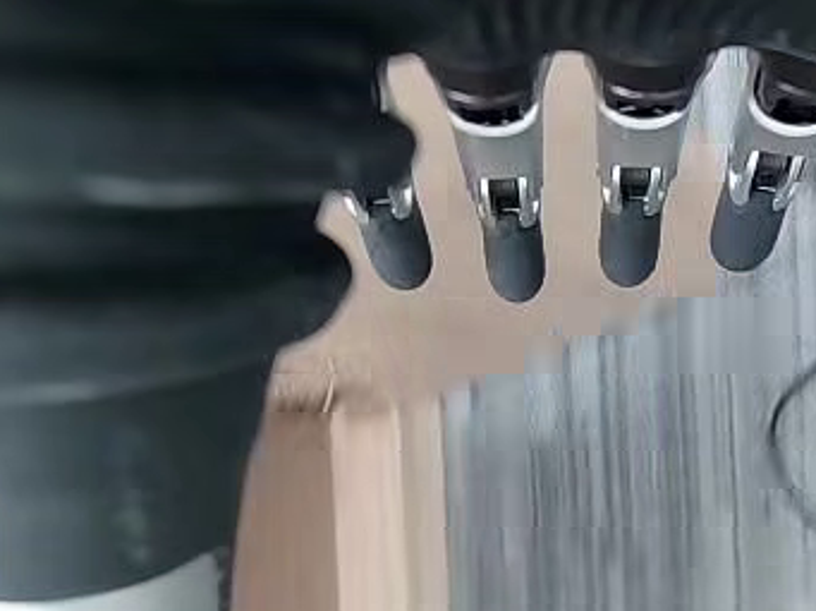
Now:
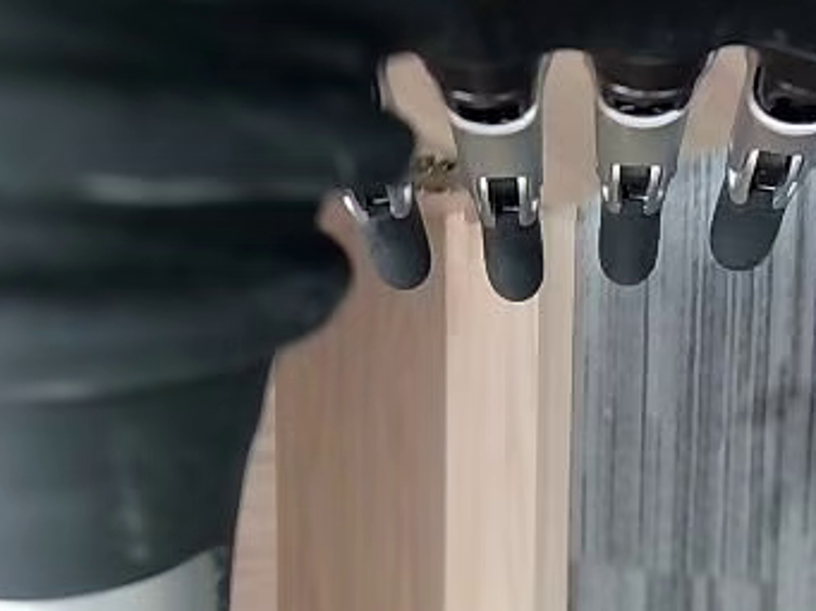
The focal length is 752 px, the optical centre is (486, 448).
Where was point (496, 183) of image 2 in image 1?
on the gripper
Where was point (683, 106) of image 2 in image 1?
on the gripper
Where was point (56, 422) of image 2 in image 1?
on the gripper
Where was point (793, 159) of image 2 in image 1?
on the gripper
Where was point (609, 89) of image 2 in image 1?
on the gripper
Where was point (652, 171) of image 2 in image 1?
on the gripper
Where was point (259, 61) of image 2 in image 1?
on the gripper
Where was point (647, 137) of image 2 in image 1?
on the gripper
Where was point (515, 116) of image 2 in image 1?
on the gripper
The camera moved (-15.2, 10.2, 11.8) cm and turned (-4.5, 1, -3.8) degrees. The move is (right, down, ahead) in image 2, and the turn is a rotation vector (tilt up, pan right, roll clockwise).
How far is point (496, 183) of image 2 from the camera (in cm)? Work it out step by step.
Same point in image 1: it moves with the camera, so can't triangulate
Estimated depth ≈ 14.1 cm
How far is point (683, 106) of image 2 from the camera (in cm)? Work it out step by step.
Same point in image 1: it moves with the camera, so can't triangulate
Estimated depth ≈ 13.2 cm
